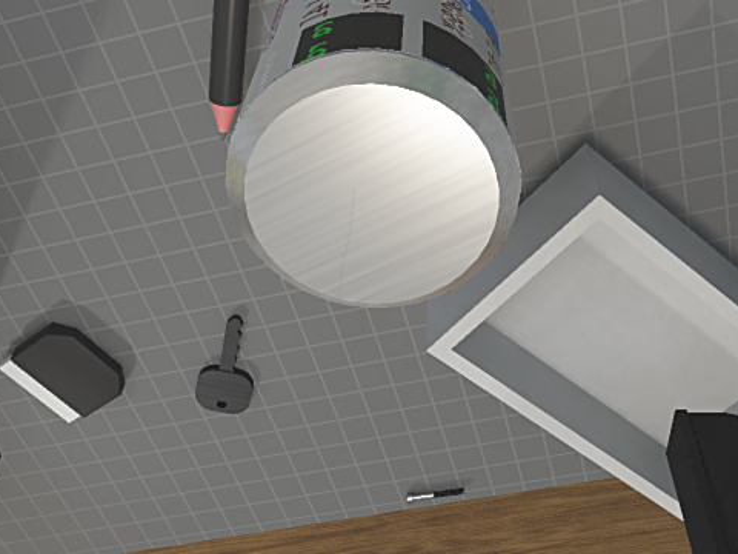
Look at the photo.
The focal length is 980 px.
range to the key at pixel (226, 377): 37 centimeters
camera-to-bolt at pixel (434, 494) distance: 41 centimeters
far object the can at pixel (377, 148) vs the tray at pixel (631, 331): the tray
